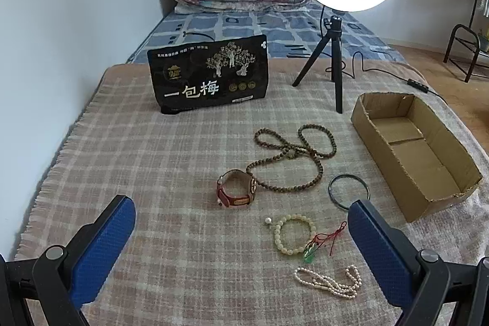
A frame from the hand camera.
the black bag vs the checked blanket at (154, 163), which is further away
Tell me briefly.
The black bag is farther.

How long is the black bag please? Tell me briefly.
9.3 inches.

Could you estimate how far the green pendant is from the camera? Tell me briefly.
The camera is 12.0 inches from the green pendant.

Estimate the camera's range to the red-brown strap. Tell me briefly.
Looks like 15.1 inches.

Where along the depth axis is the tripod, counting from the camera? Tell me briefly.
The depth is 19.0 inches.

